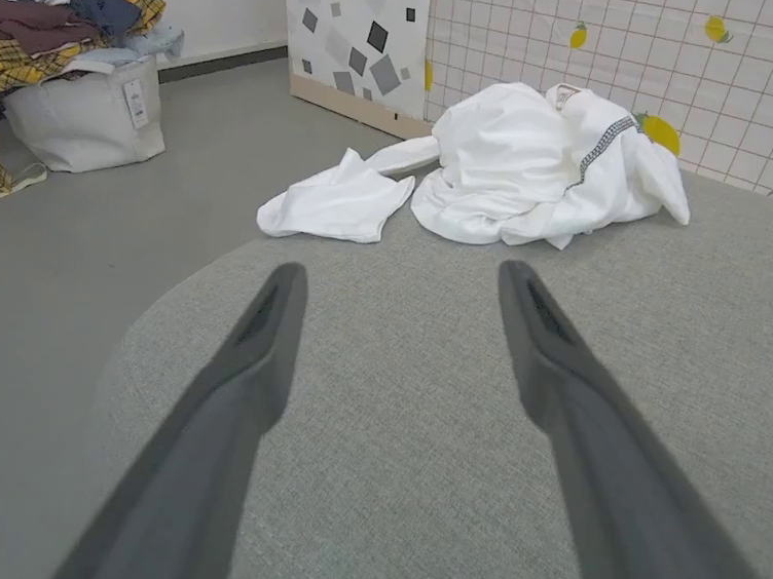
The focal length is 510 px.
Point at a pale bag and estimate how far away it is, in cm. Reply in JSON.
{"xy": [82, 120], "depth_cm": 122.0}
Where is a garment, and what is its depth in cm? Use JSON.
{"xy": [32, 23], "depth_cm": 106.1}
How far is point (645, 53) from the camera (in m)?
0.95
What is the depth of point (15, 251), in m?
1.05
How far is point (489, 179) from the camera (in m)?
0.39
